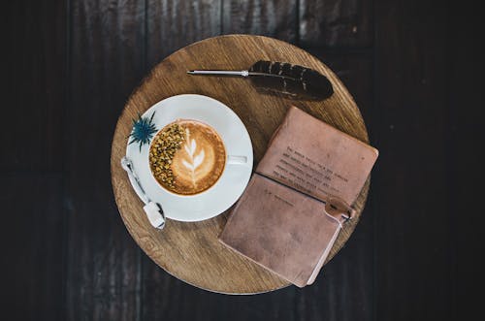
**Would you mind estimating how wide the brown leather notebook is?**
13 centimeters

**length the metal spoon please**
10 centimeters

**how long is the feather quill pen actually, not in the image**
18 centimeters

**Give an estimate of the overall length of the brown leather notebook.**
19 centimeters

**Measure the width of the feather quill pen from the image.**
4 centimeters

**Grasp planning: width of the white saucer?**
16 centimeters

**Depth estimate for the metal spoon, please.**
90 centimeters

